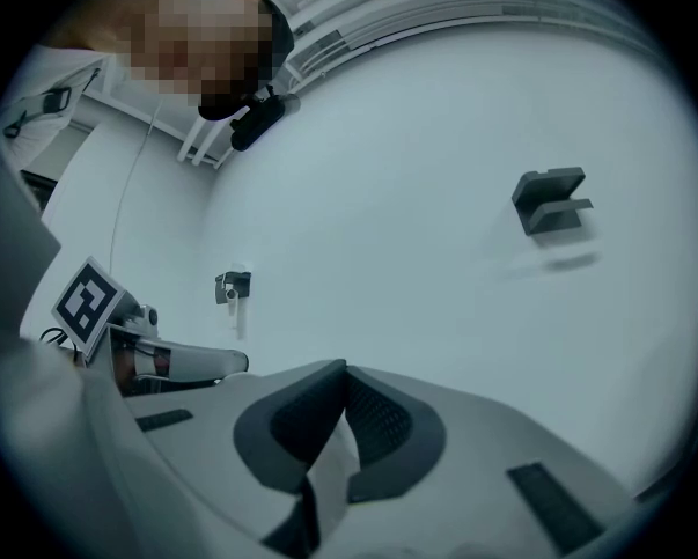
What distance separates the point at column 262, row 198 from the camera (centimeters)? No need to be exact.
I'd estimate 81 centimeters.
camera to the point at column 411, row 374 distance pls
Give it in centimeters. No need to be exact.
It's about 35 centimeters away.
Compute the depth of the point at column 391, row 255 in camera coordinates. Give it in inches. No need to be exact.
Depth: 17 inches.
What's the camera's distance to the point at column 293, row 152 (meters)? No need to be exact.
Roughly 0.76 meters.
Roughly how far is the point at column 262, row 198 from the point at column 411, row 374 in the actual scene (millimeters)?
Close to 987 millimeters.
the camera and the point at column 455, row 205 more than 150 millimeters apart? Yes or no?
yes
